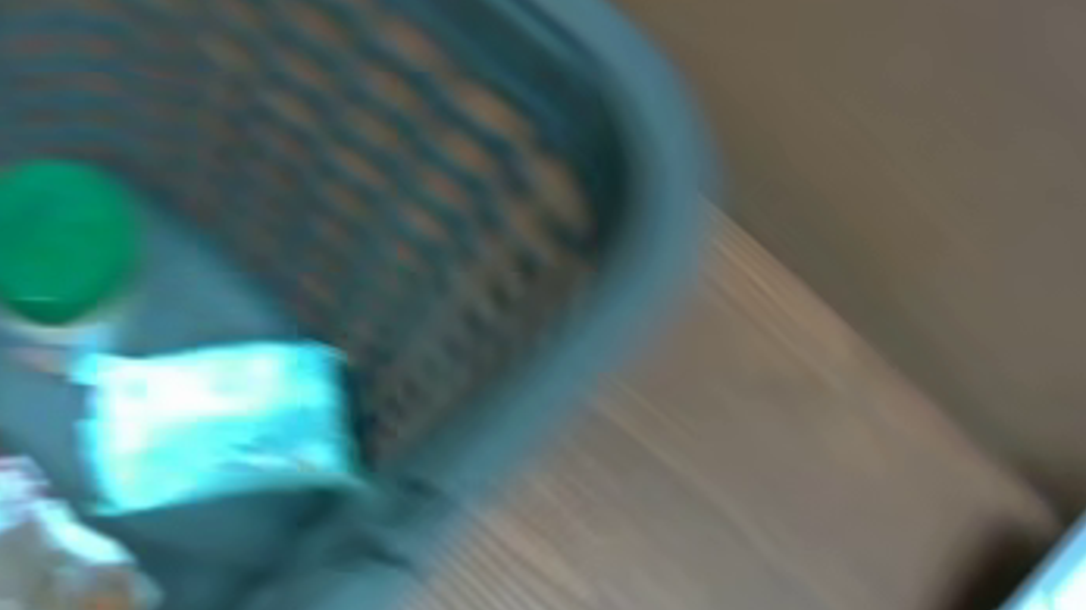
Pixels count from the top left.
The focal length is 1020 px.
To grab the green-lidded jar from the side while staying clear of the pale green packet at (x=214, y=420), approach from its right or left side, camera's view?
Left

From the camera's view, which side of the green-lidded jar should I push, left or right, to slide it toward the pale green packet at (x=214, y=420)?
Left

